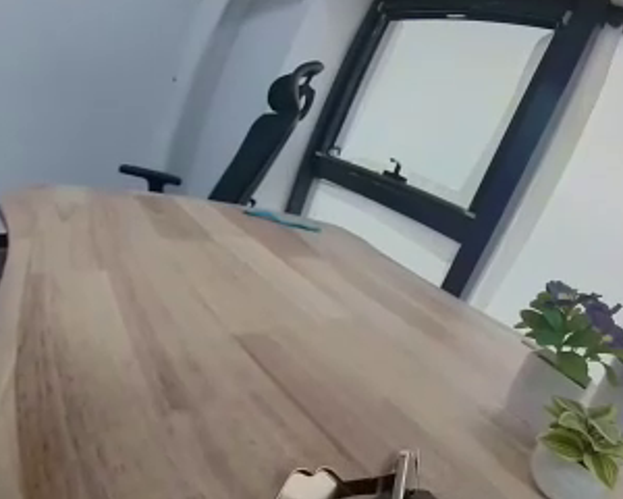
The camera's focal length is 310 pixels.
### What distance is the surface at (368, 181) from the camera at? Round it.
127 centimeters

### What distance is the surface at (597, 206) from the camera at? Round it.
69 centimeters

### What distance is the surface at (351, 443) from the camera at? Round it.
17 centimeters

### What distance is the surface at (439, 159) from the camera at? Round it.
108 centimeters

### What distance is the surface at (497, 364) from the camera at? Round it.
35 centimeters

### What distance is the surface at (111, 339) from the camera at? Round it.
20 centimeters

